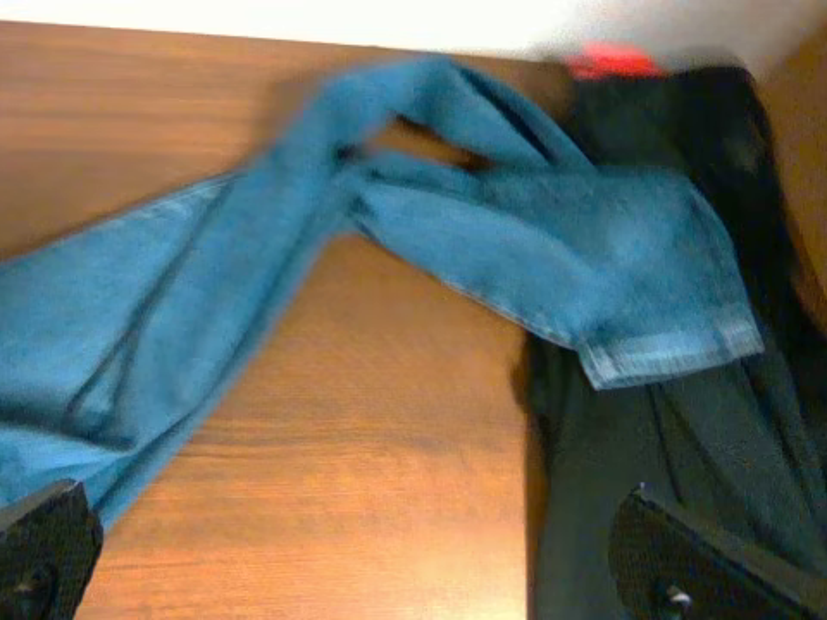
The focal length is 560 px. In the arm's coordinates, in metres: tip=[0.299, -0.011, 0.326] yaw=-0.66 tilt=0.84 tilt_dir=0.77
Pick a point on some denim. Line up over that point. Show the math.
Denim: pixel (45, 371)
Where the gripper would land: (283, 535)
Gap right in the picture ≈ -0.180 m
Gap up in the picture ≈ 0.110 m
Picture right, in the arm's axes = (cos(yaw), sin(yaw)) = (cos(-0.66), sin(-0.66)) = (0.790, -0.613)
Picture up, in the arm's axes = (-sin(yaw), cos(yaw)) = (0.613, 0.790)
Move = gap right × picture right + gap up × picture up = -0.180 × (0.790, -0.613) + 0.110 × (0.613, 0.790) = (-0.075, 0.197) m
Target = tip + move = (0.299, -0.011) + (-0.075, 0.197) = (0.224, 0.186) m
Length of the move = √((-0.075)² + 0.197²) = 0.211 m
Lined up already (within 0.02 m)? 0.211 ≥ 0.02, so no
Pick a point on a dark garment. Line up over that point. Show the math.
Dark garment: pixel (731, 436)
Where the gripper would land: (283, 535)
Gap right in the picture ≈ 0.337 m
Gap up in the picture ≈ 0.071 m
Picture right, in the arm's axes = (cos(yaw), sin(yaw)) = (cos(-0.66), sin(-0.66)) = (0.790, -0.613)
Picture up, in the arm's axes = (-sin(yaw), cos(yaw)) = (0.613, 0.790)
Move = gap right × picture right + gap up × picture up = 0.337 × (0.790, -0.613) + 0.071 × (0.613, 0.790) = (0.310, -0.150) m
Target = tip + move = (0.299, -0.011) + (0.310, -0.150) = (0.609, -0.161) m
Length of the move = √(0.310² + (-0.150)²) = 0.344 m
Lined up already (within 0.02 m)? 0.344 ≥ 0.02, so no
